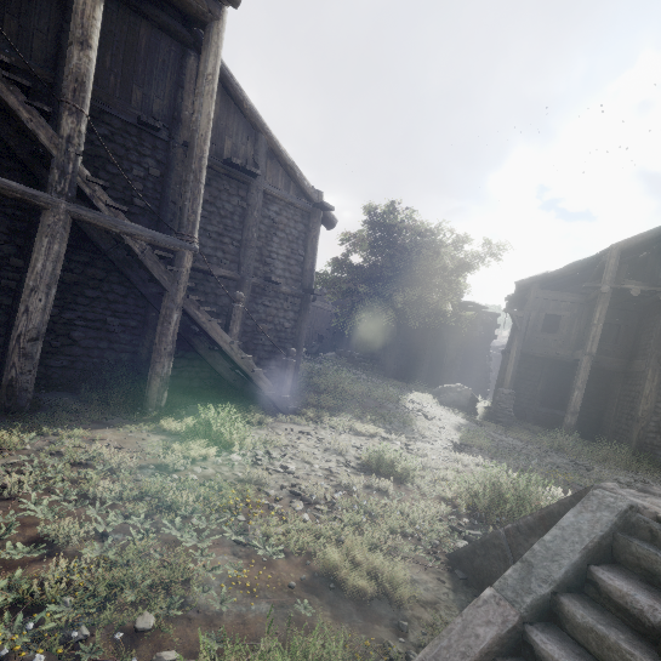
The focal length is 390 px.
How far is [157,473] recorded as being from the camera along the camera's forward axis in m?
5.37

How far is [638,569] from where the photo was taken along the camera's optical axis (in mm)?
2603

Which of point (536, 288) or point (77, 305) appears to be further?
point (536, 288)

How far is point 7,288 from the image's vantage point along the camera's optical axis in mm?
8357

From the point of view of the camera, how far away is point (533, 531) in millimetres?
3632

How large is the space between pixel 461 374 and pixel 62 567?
100.0ft

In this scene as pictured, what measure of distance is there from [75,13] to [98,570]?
29.0ft

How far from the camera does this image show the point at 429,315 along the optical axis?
25.9 m

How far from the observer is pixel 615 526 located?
9.19ft

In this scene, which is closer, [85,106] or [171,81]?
[85,106]

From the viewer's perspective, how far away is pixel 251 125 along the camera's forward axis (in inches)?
466

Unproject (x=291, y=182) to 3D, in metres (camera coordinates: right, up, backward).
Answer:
(-1.27, 4.78, -12.98)

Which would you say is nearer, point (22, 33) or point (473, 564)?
point (473, 564)

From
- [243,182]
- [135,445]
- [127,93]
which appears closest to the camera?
[135,445]

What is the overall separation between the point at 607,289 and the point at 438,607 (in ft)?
53.6

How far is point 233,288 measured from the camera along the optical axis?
11774mm

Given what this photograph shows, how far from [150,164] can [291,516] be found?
932 cm

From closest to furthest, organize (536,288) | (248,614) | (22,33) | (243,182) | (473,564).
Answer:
1. (248,614)
2. (473,564)
3. (22,33)
4. (243,182)
5. (536,288)

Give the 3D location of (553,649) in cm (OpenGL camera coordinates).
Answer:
(143, -204, -235)

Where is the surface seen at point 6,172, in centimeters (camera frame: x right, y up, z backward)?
(-670, 323, -826)

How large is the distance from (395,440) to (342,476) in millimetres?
3810

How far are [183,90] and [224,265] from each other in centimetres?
446

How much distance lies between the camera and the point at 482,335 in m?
29.8
